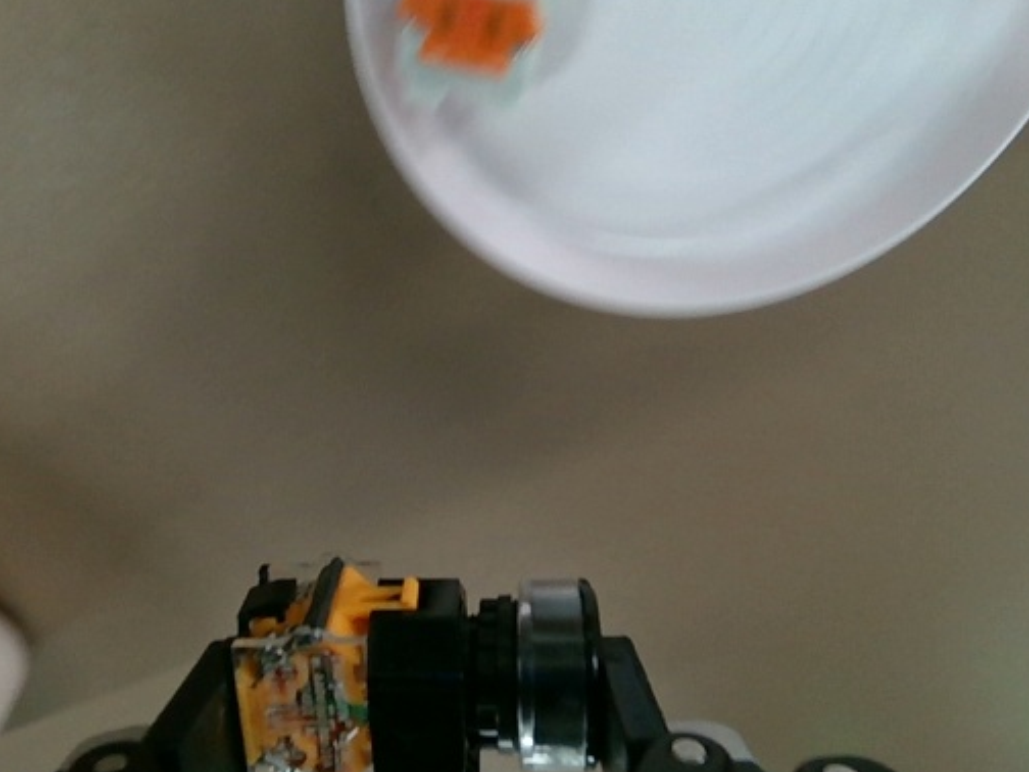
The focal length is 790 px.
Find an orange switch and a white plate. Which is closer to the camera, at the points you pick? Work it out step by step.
Orange switch: pixel (478, 29), depth ~ 19.8 cm
White plate: pixel (782, 72), depth ~ 22.3 cm
Comparison: 19.8 < 22.3
Closer to the camera: orange switch
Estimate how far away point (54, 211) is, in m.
0.27
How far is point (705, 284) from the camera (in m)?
0.26
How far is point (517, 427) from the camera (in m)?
0.32
